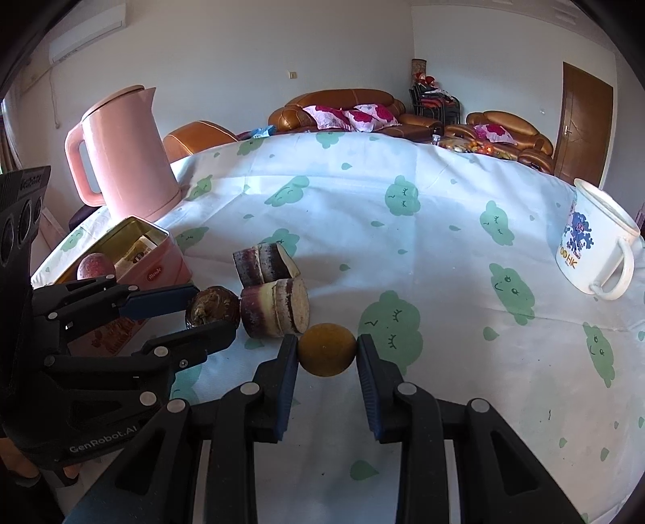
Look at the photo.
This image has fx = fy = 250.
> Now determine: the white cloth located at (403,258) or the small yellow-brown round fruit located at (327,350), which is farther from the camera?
The white cloth
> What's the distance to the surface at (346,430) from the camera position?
About 4.4 inches
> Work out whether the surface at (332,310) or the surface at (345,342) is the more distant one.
The surface at (332,310)
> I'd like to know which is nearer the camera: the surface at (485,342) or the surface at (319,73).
The surface at (485,342)
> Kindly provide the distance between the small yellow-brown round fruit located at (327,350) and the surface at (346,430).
About 2.0 inches
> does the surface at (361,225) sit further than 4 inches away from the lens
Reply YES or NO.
YES
